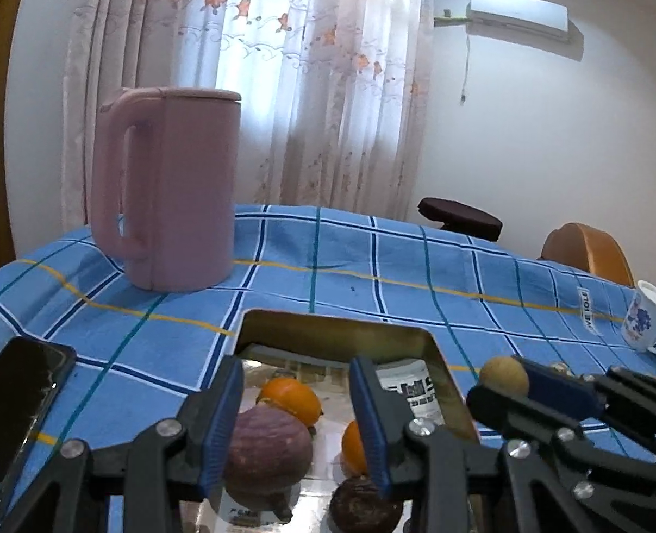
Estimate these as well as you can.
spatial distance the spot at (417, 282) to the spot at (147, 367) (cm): 34.2
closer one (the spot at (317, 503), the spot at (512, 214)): spot at (317, 503)
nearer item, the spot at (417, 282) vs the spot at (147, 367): spot at (147, 367)
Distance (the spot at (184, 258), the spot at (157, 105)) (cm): 16.1
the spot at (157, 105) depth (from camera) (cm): 24.8
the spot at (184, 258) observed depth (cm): 32.6
